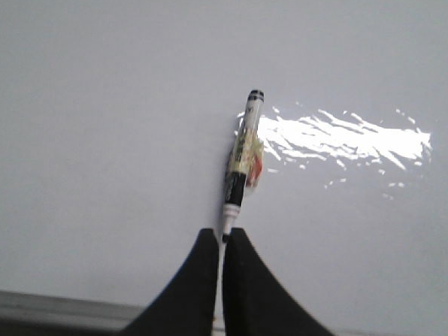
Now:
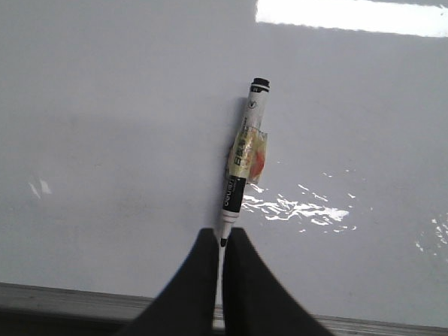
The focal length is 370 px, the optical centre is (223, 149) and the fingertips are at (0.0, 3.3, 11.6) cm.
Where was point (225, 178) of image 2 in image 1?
[225, 181]
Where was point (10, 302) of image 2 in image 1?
out of view
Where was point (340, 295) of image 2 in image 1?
[344, 303]
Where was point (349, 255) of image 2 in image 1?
[350, 260]
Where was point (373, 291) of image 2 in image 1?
[378, 299]
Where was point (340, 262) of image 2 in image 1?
[342, 268]
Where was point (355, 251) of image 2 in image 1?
[355, 256]
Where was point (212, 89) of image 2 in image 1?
[213, 107]
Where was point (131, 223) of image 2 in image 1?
[132, 226]
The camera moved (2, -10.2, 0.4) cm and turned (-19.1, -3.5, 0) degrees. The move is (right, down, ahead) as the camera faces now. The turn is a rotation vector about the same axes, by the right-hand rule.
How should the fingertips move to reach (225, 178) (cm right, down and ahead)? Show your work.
In image 1: (225, 181)
Lens distortion: small
Corrected for the turn = (225, 181) rotated by (19.1, 3.5, 0) degrees = (248, 56)
Parallax in y = 56 - 178 = -122 px
Pixels from centre = 56 - 149 = -93 px
Depth = (focal length * move down - pixels from centre * move ahead) / parallax = (370 * (-10.2) - (-93) * 0.4) / (-122) = (-3774 - (-37.2)) / (-122) = -3736.8 / (-122) = 30.6 cm
Right of the camera = (x - centre x) * depth / focal length = (225 - 223) * 30.6 / 370 = 0.2 cm
Down from the camera = (y - centre y) * depth / focal length = (178 - 149) * 30.6 / 370 = 2.4 cm
From the fingertips = (right, down, depth) - fingertips = (0.2, 2.4, 30.6) - (0.0, 3.3, 11.6) = (0.2, -0.9, 19.0) cm
Between the fingers? no
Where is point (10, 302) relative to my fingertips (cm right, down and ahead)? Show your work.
In image 1: out of view, so can't triangulate
Depth by eye: about 29.5 cm
Right of the camera: about -16.8 cm
Down from the camera: about 12.1 cm
From the fingertips = (right, down, depth) - fingertips = (-16.8, 12.1, 29.5) - (0.0, 3.3, 11.6) = (-16.8, 8.8, 17.9) cm
Between the fingers? no
